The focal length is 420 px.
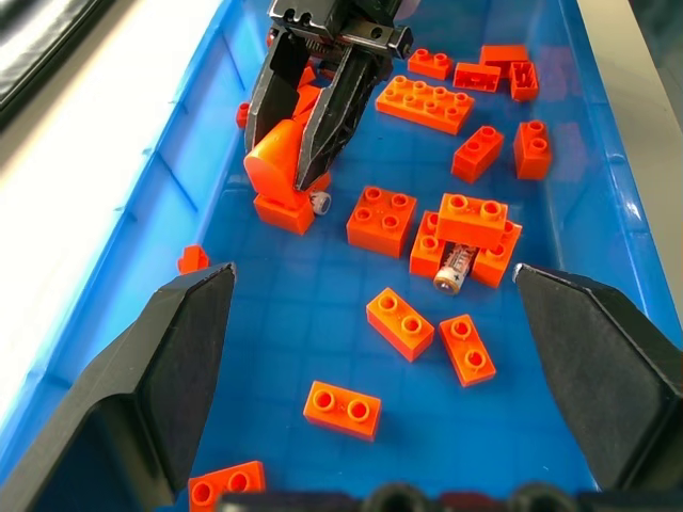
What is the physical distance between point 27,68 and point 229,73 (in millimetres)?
184

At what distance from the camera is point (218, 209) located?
0.25 m

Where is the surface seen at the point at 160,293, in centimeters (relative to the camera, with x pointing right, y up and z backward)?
(-3.3, -0.6, -7.6)

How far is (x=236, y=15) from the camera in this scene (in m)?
0.28

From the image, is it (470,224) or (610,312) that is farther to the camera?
(470,224)

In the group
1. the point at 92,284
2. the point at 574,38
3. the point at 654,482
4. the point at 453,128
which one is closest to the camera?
the point at 654,482

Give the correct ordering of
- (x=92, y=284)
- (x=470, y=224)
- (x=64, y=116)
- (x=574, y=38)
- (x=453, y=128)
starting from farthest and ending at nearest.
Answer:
(x=64, y=116) > (x=453, y=128) > (x=574, y=38) > (x=470, y=224) > (x=92, y=284)

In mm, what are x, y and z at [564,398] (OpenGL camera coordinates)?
(43, -26, -80)

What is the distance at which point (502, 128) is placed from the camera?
0.876 feet

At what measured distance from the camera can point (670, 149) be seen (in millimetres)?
250

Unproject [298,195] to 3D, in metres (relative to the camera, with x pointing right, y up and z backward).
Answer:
(-0.023, 0.035, -0.223)

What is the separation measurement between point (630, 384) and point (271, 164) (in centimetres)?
17.5

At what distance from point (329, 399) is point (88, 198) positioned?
7.80 inches

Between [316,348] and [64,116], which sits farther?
[64,116]

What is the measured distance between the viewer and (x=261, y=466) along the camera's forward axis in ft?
0.58

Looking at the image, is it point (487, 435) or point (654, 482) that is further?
point (487, 435)

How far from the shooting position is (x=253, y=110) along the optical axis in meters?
0.22

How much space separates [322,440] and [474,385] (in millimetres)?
72

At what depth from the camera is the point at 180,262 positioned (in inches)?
8.70

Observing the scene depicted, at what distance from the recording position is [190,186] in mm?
235

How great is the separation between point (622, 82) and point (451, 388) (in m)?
0.25

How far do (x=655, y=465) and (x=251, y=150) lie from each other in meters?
0.20

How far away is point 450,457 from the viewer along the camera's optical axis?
0.18 metres
